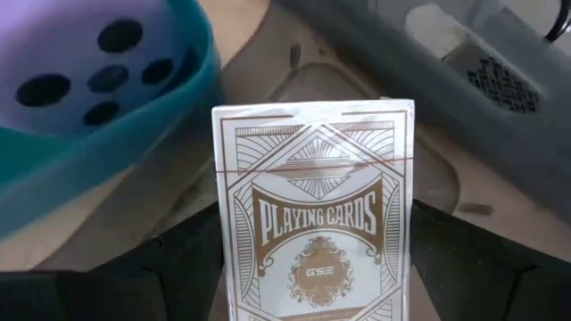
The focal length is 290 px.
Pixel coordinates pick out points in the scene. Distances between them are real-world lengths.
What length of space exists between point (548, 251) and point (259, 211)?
6.11 inches

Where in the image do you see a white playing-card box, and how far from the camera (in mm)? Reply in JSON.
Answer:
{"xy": [311, 214], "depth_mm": 94}

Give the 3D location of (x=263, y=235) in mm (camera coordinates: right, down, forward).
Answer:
(-8, 24, 93)

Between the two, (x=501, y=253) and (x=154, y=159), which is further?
(x=154, y=159)

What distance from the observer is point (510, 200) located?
5.88 inches

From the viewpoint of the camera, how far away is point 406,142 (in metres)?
0.096

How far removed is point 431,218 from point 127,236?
5.81 inches

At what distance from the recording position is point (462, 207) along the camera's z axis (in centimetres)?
15.5

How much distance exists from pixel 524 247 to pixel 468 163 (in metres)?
0.096

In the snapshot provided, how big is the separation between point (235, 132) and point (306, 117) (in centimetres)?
2.2

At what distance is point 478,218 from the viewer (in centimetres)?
15.3

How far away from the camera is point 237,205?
0.300 ft

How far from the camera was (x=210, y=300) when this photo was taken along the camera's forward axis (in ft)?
0.279

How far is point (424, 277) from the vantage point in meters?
0.090

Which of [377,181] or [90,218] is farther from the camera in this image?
[90,218]

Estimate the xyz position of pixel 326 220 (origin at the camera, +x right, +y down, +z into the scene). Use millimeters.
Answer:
(13, 19, 95)

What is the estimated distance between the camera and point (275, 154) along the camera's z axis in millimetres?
91
